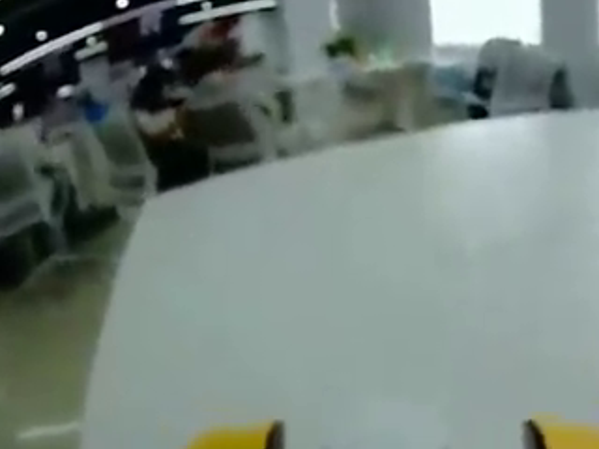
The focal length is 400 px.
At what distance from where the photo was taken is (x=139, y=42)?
2621 mm

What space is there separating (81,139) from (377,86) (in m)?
2.526

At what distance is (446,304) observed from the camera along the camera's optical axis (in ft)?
1.249

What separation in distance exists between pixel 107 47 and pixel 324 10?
11.239ft

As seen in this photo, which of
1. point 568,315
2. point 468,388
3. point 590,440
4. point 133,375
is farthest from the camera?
point 133,375

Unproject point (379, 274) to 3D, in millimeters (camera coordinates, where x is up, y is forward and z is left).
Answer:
(-57, 454, -92)

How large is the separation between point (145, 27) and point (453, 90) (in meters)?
2.357

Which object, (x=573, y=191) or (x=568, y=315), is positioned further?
(x=573, y=191)

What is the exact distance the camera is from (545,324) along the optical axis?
1.032 ft

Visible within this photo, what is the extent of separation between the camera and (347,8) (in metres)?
5.523

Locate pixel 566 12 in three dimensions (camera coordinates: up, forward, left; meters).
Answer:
(1.719, 2.225, -1.888)

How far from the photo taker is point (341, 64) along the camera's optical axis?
322.6 cm

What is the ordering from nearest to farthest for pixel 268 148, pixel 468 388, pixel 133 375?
pixel 468 388 → pixel 133 375 → pixel 268 148

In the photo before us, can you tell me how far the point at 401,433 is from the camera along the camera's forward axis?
0.269 ft

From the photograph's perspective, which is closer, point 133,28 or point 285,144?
point 285,144

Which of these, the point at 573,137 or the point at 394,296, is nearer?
the point at 394,296

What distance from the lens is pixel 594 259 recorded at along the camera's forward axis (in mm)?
381

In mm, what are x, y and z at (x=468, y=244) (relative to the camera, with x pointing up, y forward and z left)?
(-23, 472, -214)

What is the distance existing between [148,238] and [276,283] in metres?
0.336

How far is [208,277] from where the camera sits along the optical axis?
52.8 centimetres

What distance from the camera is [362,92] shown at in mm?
3173

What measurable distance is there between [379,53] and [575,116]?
8.371ft

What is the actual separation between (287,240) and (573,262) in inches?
15.35
